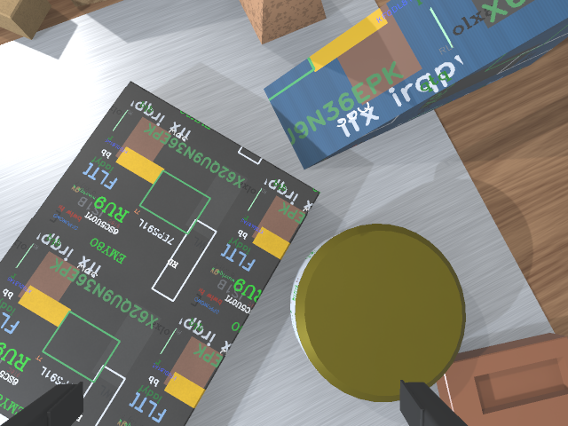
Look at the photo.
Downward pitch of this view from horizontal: 81 deg
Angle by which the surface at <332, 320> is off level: 0 deg
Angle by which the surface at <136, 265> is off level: 0 deg
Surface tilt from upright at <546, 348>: 90 deg
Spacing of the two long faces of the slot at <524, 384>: 1.9 cm
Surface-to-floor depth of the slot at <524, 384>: 0.6 cm
